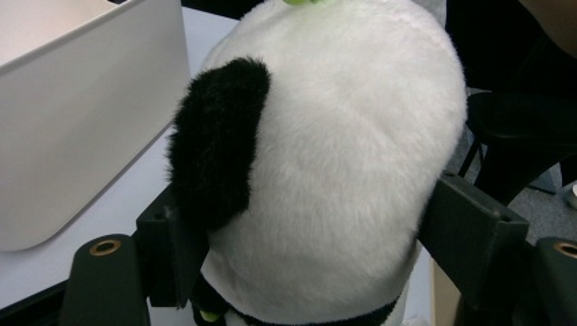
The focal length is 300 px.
The plush seen at (340, 156) or point (51, 269): which one is nearer the camera? Use a full sentence. Answer: In this photo, of the plush seen at (340, 156) and point (51, 269), the one closer to the camera is the plush seen at (340, 156).
Tell me the distance between the camera and point (158, 160). Use a full sentence. Answer: Relative to the camera, point (158, 160) sits at a depth of 30.9 cm.
For this image, determine the depth of point (6, 131). Use a full sentence. Answer: In this image, the depth of point (6, 131) is roughly 17.5 cm.
Point (398, 192) and point (21, 256): which one is nearer to the camera? Use a full sentence. Answer: Of point (398, 192) and point (21, 256), the shallower in depth is point (398, 192).
Estimate the camera's range to point (393, 204). Use a full sentence. Answer: From where the picture was taken, point (393, 204) is about 9.4 cm away.
Please tell me the depth of point (383, 94) as seen from the camera. Use a full sentence. Answer: The estimated depth of point (383, 94) from the camera is 9.1 cm.
Using depth, how far is the plush seen at (340, 156) from point (393, 204)? Use a full sentence. Answer: The segment joining the plush seen at (340, 156) and point (393, 204) has a length of 2.4 cm.
